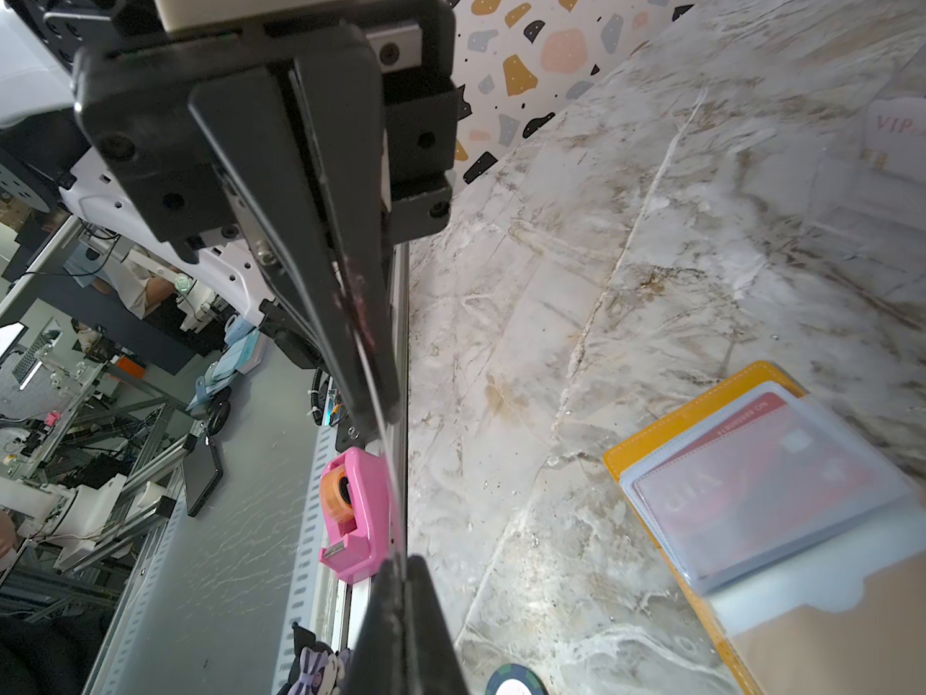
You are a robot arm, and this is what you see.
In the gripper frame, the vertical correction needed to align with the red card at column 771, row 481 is 59 mm down.
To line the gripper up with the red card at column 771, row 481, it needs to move 178 mm to the right.
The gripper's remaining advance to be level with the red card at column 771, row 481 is 86 mm.
